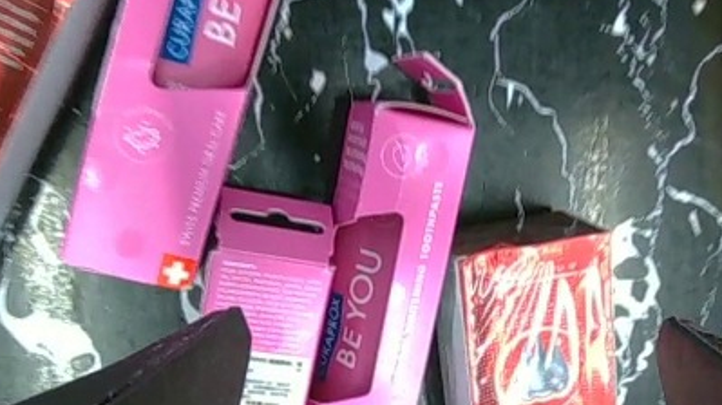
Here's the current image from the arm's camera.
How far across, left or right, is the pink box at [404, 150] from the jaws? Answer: left 17 millimetres
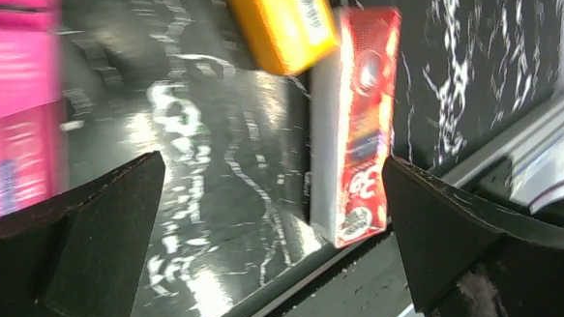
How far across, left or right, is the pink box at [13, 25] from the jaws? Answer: left 130 millimetres
